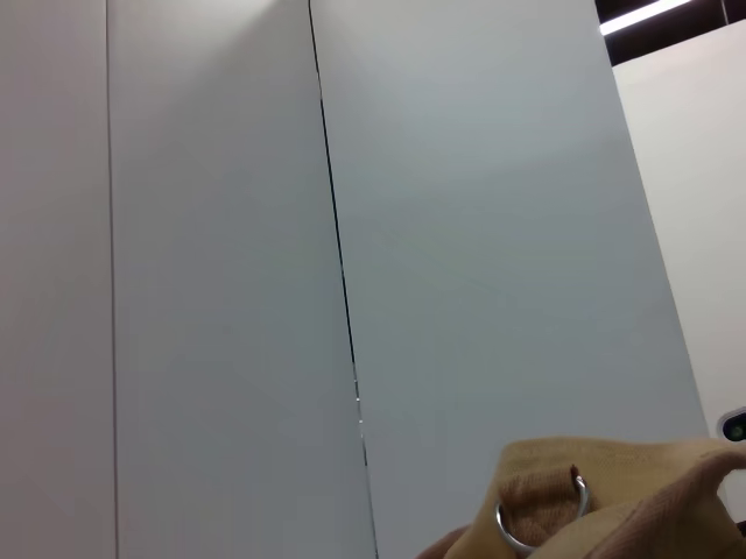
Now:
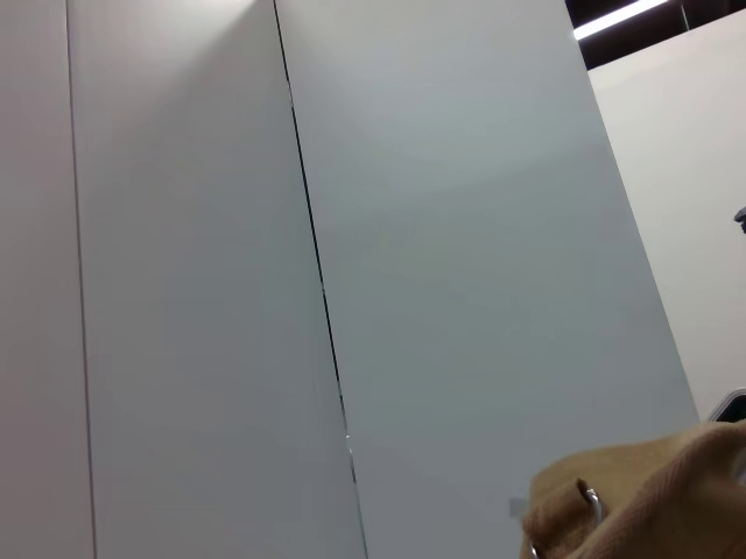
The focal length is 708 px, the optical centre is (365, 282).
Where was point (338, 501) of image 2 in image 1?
[350, 480]
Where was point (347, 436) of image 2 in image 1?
[361, 418]
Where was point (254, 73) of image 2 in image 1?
[282, 63]
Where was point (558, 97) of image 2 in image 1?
[579, 93]
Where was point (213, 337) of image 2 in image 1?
[236, 317]
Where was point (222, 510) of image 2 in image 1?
[239, 482]
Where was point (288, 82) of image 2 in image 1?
[318, 75]
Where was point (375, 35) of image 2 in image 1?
[401, 27]
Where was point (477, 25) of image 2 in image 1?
[502, 20]
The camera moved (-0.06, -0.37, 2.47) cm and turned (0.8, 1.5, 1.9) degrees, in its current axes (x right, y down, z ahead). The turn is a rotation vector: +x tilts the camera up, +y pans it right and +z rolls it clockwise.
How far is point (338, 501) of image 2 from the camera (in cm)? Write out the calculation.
In image 1: (350, 480)
Lens distortion: small
Corrected for the turn = (350, 480) rotated by (-0.8, -1.5, -1.9) degrees = (338, 492)
Disparity in y = 492 − 501 = -9 px, too small to triangulate
Estimated depth ≈ 86.3 cm
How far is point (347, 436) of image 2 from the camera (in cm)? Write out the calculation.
In image 1: (361, 418)
Lens distortion: small
Corrected for the turn = (361, 418) rotated by (-0.8, -1.5, -1.9) degrees = (347, 429)
Disparity in y = 429 − 436 = -7 px, too small to triangulate
Estimated depth ≈ 92.5 cm
